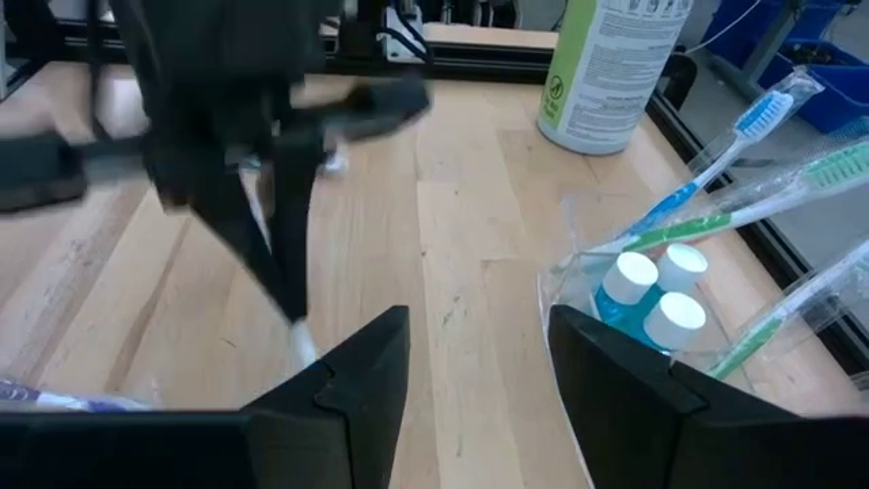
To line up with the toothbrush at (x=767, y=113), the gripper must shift right.
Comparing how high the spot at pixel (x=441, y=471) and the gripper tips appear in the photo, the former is lower.
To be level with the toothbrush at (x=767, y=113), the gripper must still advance 16 centimeters.
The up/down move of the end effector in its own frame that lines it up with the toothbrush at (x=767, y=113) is 4 centimeters up.
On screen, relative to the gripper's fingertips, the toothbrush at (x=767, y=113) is higher.
